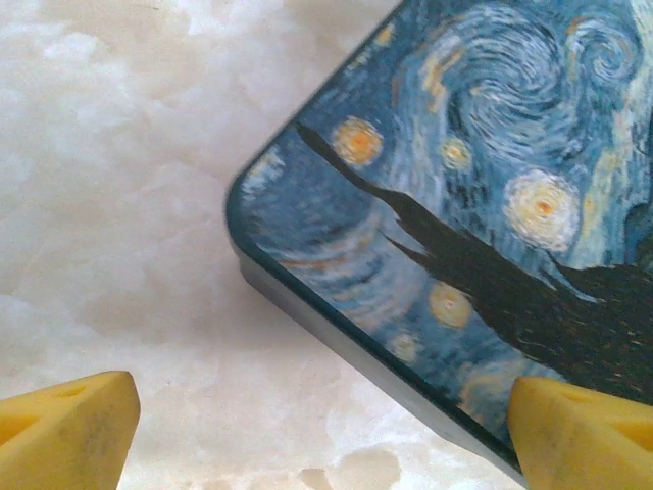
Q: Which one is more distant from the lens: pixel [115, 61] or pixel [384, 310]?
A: pixel [115, 61]
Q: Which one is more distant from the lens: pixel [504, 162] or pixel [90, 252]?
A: pixel [90, 252]
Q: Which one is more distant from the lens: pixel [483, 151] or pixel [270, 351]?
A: pixel [270, 351]
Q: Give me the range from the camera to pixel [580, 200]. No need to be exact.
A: 11 centimetres
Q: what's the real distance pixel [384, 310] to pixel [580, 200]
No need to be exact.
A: 7 centimetres
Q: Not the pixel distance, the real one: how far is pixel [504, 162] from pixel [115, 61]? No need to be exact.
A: 17 centimetres
